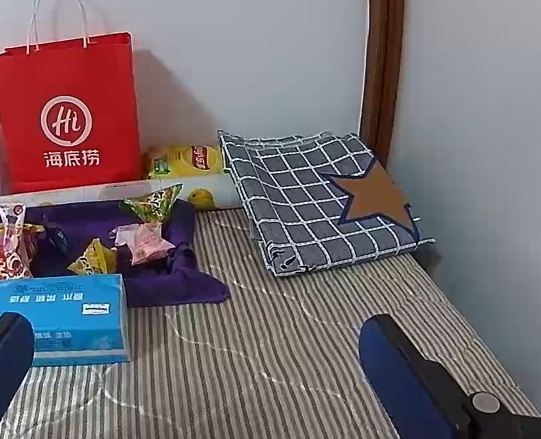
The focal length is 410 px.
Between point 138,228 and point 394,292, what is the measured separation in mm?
335

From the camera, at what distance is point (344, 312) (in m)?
0.47

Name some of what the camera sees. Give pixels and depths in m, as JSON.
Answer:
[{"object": "blue tissue pack", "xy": [51, 316], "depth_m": 0.333}, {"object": "yellow snack bag", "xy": [186, 161], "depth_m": 0.703}, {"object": "striped table", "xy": [203, 431], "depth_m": 0.315}, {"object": "red paper bag", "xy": [67, 115], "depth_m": 0.553}, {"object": "purple cloth", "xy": [196, 286], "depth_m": 0.459}, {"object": "folded checked cloth", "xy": [322, 201], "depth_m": 0.624}]

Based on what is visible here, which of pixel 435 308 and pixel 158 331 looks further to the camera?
pixel 435 308

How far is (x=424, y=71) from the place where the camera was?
652mm

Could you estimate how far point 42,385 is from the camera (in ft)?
1.06

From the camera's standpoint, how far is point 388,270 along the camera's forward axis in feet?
1.81

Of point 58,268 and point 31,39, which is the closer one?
point 58,268

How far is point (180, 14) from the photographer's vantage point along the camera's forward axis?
62.4cm

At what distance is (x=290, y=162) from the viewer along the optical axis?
0.69 meters

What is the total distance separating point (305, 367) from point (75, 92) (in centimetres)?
49.3

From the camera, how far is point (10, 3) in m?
0.51

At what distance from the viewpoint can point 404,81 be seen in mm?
715

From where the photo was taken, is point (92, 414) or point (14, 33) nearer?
point (92, 414)

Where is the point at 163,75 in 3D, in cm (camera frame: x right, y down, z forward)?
(-18.5, -25.7, 67.2)

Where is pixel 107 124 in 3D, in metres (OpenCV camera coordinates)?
(-0.247, -0.147, 0.577)

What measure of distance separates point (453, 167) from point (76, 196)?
23.90 inches

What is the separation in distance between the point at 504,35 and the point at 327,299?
1.414 feet
